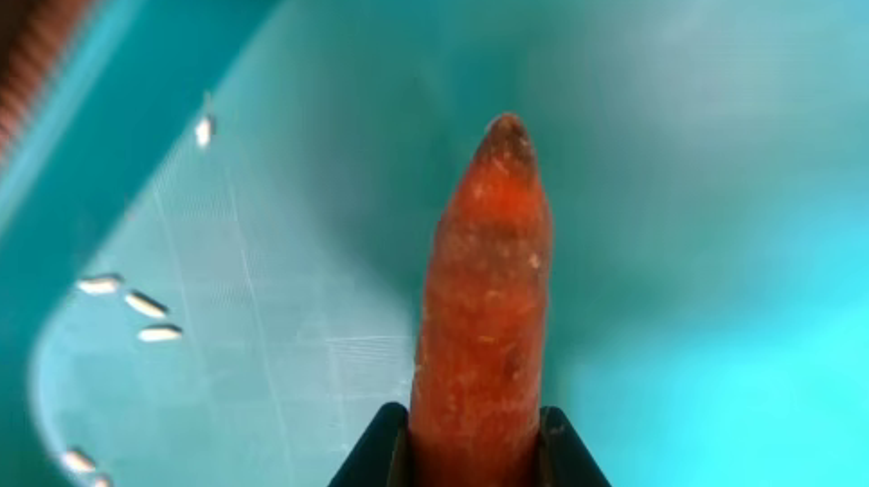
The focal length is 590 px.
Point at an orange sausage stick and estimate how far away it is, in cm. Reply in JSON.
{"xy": [475, 399], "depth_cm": 8.0}
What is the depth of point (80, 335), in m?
0.109
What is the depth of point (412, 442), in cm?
8.4
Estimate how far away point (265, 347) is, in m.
0.111
